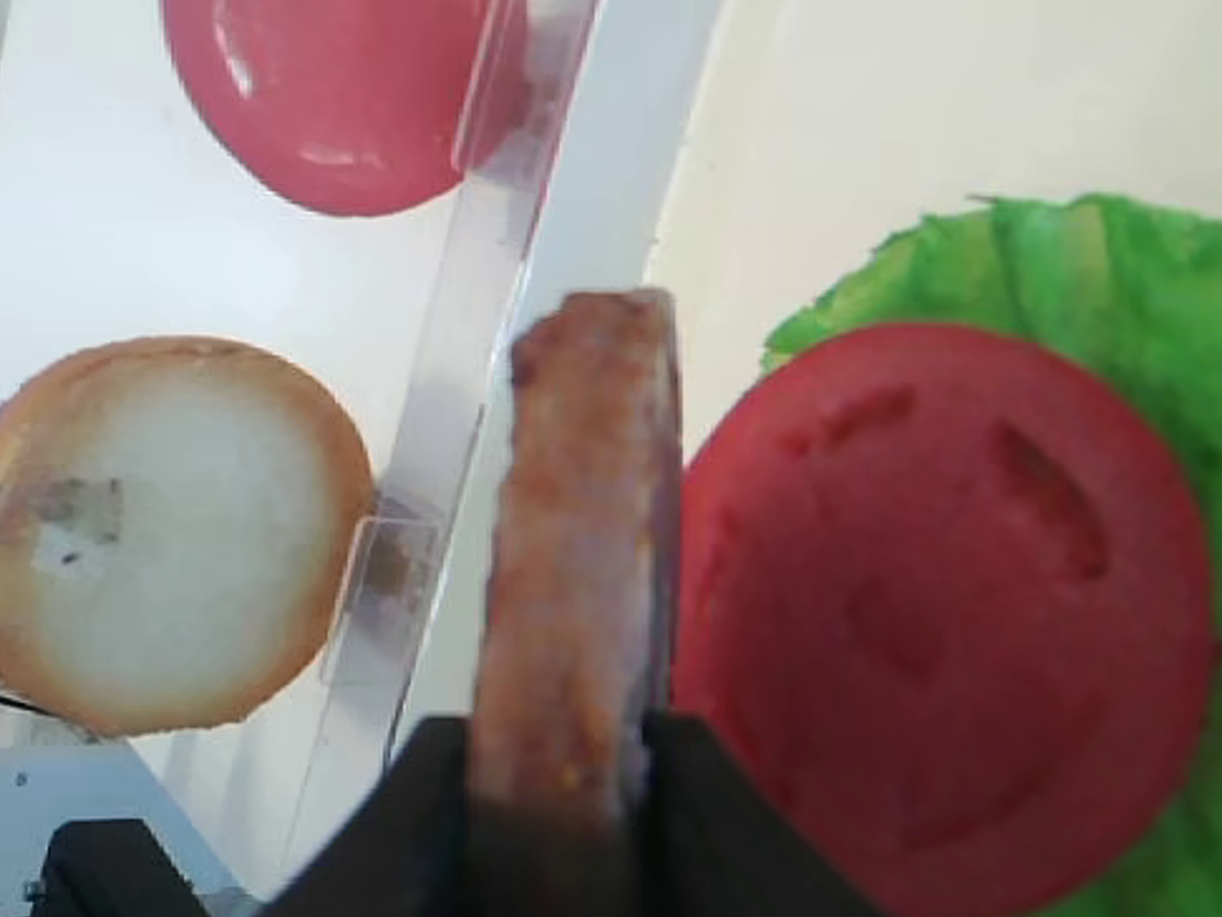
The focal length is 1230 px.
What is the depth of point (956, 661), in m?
0.160
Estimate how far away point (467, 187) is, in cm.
30.0
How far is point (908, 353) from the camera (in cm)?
16.7
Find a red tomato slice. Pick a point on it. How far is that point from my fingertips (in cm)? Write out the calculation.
Where the fingertips would meet: pixel (557, 796), depth ≈ 12.2 cm
Red tomato slice: pixel (948, 628), depth ≈ 16.1 cm
Forward = object depth - fingertip depth = 16.1 - 12.2 = 3.9 cm
Right of the fingertips ≈ 5.1 cm
Down from the fingertips ≈ -1.4 cm
Straight-line distance = sqrt(forward^2 + right^2 + down^2) = sqrt(3.9^2 + 5.1^2 + (-1.4)^2) = 6.6 cm
